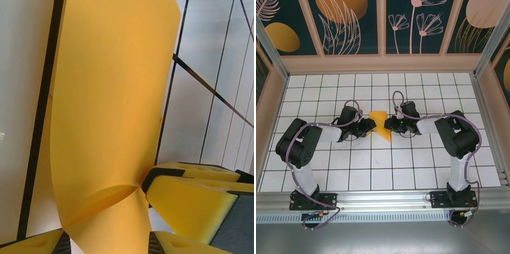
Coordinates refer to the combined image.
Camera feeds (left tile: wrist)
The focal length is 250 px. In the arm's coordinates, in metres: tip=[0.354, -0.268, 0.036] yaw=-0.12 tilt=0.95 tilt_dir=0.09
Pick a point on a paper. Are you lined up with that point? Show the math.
Paper: pixel (107, 109)
Going straight down, the gripper lands at: (69, 223)
Error right in the picture ≈ 0.026 m
Error up in the picture ≈ 0.044 m
Picture right, in the arm's axes = (cos(yaw), sin(yaw)) = (cos(-0.12), sin(-0.12)) = (0.993, -0.120)
Picture up, in the arm's axes = (-sin(yaw), cos(yaw)) = (0.120, 0.993)
Move = error right × picture right + error up × picture up = 0.026 × (0.993, -0.120) + 0.044 × (0.120, 0.993) = (0.031, 0.041) m
New position = tip + move = (0.354, -0.268) + (0.031, 0.041) = (0.385, -0.227) m
Length of the move = √(0.031² + 0.041²) = 0.051 m
Lined up (within 0.02 m)? 0.051 ≥ 0.02, so no
